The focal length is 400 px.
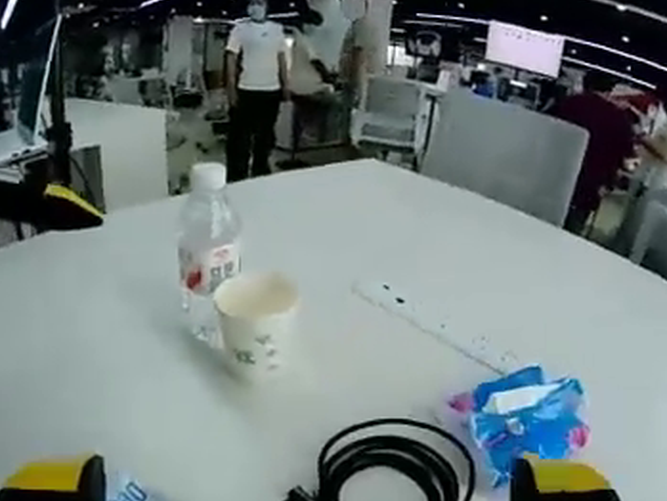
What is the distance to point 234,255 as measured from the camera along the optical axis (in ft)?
1.216

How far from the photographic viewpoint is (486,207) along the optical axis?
965 millimetres

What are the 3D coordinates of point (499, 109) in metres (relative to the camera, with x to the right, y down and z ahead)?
(0.512, -0.435, 1.118)

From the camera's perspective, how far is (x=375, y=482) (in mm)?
277

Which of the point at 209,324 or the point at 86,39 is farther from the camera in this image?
the point at 86,39

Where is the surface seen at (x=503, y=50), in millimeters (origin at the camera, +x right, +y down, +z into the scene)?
(1549, -1809, 3102)

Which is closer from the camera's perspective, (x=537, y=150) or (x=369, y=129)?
(x=537, y=150)

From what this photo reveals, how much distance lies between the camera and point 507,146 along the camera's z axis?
1108 millimetres

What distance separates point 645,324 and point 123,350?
2.585ft

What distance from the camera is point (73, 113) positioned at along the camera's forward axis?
2131 millimetres

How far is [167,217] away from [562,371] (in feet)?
2.218

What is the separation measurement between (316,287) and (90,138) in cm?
192.8

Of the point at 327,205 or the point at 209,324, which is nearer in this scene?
the point at 209,324

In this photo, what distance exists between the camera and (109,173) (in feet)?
6.481

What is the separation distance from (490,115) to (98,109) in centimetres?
226.9

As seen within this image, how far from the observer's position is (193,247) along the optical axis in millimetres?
349

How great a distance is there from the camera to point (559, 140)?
40.23 inches

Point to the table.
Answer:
(646, 429)
